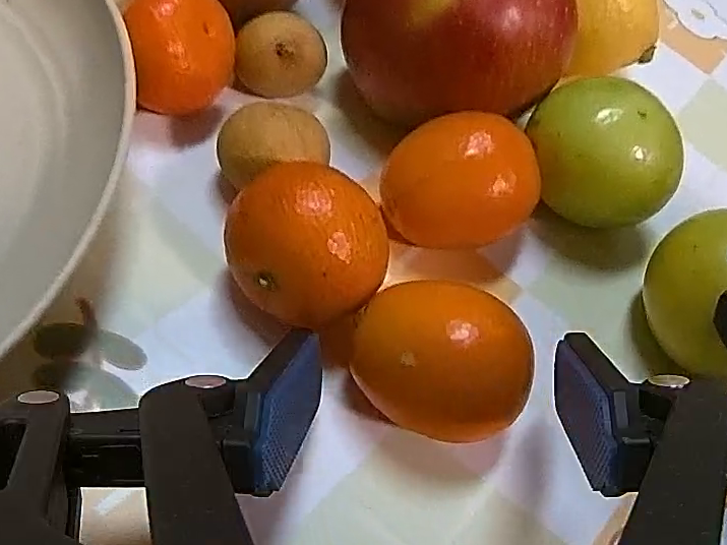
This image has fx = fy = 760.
**Question:** Take the orange at x=305, y=236 as the reference point: in the frame, is the tangerine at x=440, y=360 up or down from it? Format: JSON
**Answer:** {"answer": "down"}

**Question:** Going by the photo, to move the tangerine to where the orange at x=305, y=236 is, would you go right or left? Format: JSON
**Answer:** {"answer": "left"}

**Question:** Does the tangerine measure narrower than 90 mm? Format: JSON
**Answer:** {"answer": true}

